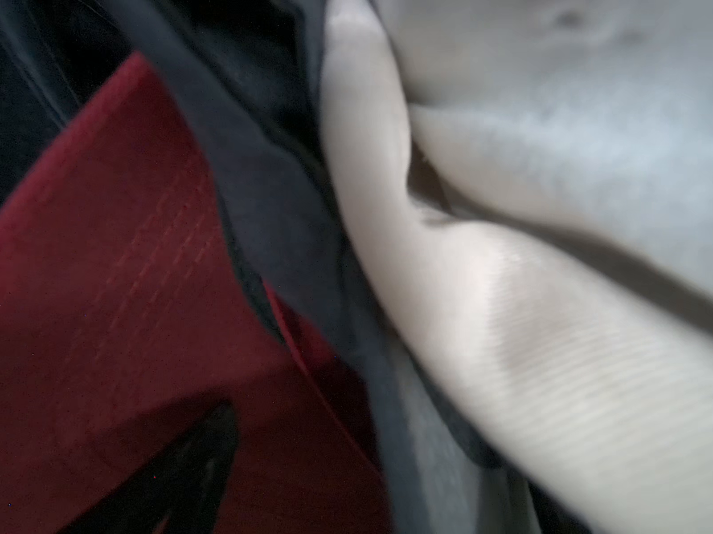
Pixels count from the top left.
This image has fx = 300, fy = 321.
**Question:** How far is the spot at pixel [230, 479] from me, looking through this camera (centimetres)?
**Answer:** 10.7 cm.

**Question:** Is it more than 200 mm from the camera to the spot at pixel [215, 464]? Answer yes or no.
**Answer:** No.

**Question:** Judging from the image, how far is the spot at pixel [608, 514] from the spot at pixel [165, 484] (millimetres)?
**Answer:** 89 mm.

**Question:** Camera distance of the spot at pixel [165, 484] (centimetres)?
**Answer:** 7.4 cm.

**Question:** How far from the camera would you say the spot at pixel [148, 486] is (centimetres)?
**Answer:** 7.1 cm.

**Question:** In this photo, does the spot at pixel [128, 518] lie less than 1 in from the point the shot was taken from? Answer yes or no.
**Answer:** No.

